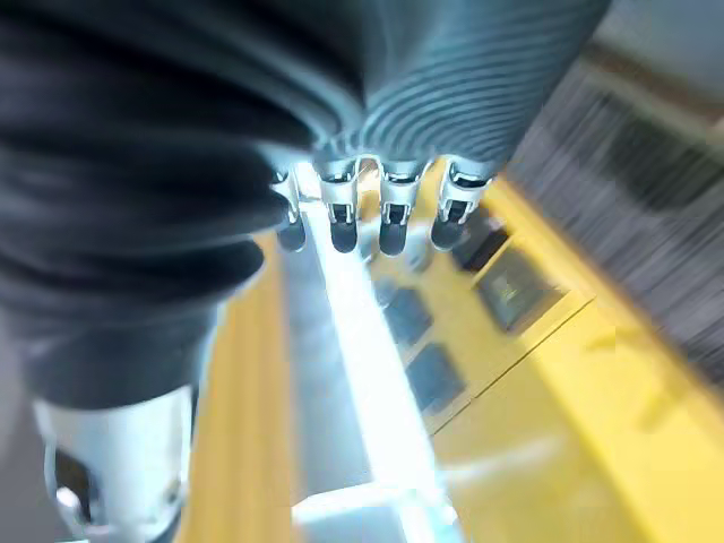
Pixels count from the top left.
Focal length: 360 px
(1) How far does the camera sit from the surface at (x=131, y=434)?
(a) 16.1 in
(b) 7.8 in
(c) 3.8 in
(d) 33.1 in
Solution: c
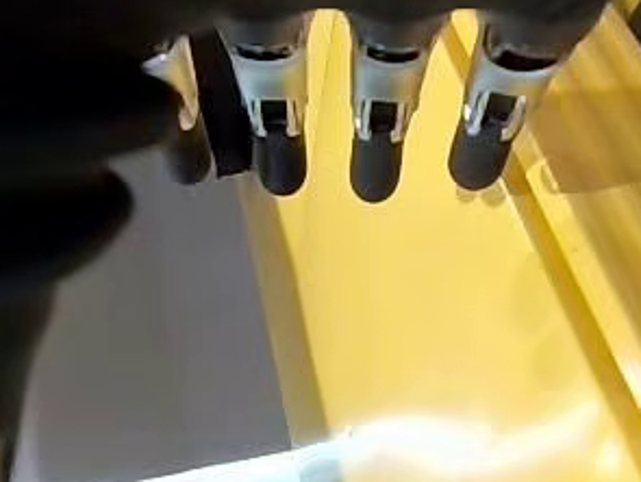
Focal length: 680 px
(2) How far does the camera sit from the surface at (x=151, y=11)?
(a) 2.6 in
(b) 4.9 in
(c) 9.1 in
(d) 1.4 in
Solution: a
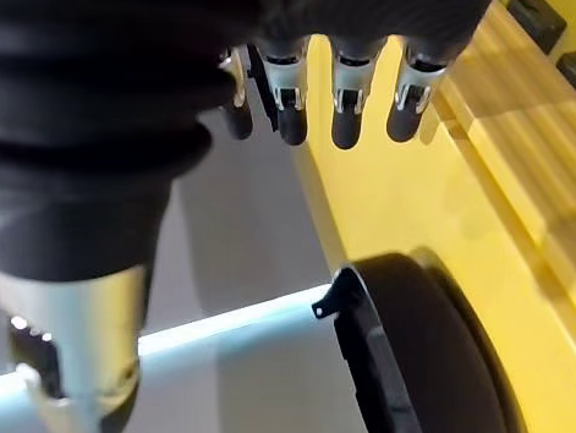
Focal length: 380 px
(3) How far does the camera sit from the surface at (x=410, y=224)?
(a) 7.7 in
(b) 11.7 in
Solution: b
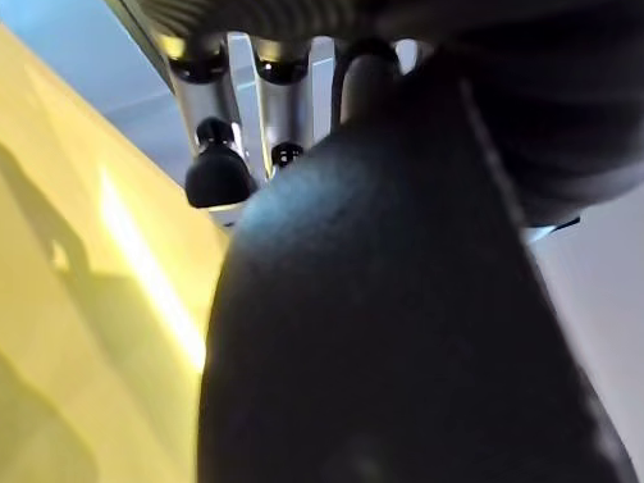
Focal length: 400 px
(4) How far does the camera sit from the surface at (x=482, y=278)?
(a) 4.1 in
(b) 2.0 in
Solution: b
